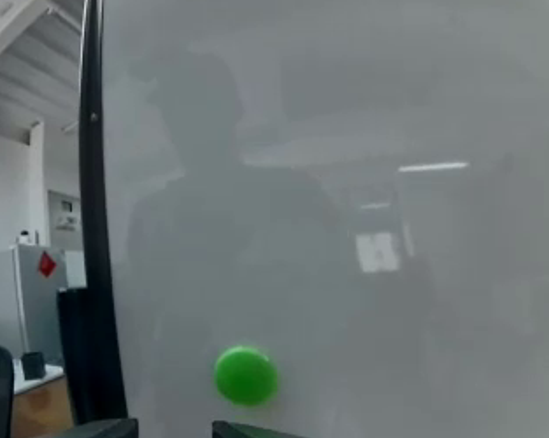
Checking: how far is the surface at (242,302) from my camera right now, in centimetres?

12.7

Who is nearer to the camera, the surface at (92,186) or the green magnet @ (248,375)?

green magnet @ (248,375)

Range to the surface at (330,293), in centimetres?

12.5

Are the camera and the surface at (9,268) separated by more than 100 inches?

Nope.

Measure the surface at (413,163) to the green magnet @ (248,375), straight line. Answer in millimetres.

128

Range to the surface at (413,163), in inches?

5.2

